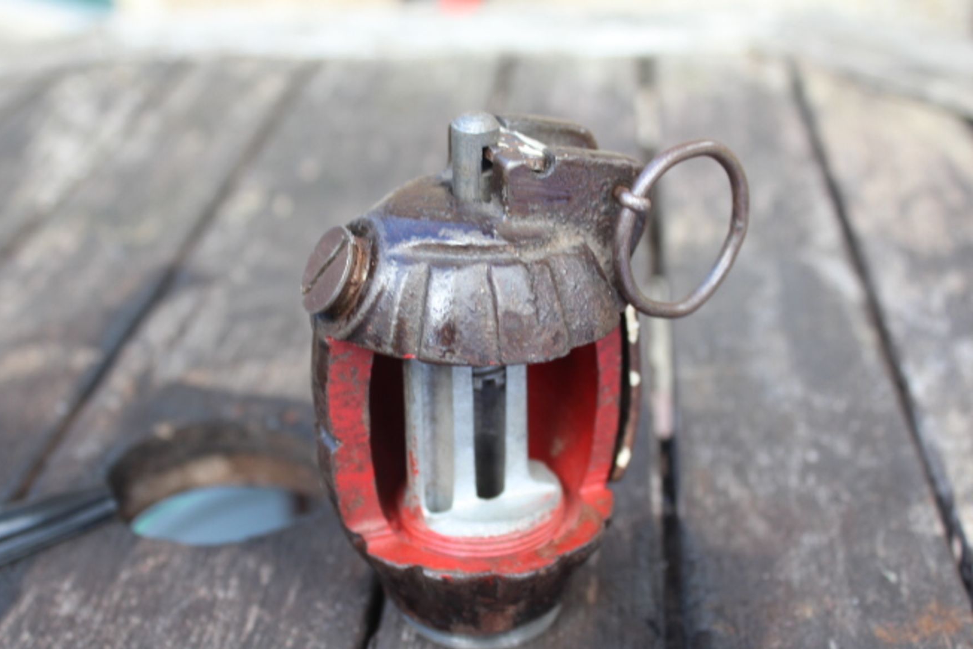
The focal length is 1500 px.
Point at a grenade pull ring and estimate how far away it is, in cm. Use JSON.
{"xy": [642, 208], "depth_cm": 26.7}
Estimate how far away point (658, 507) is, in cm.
34.6
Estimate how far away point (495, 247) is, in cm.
26.7
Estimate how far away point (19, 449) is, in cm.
37.2
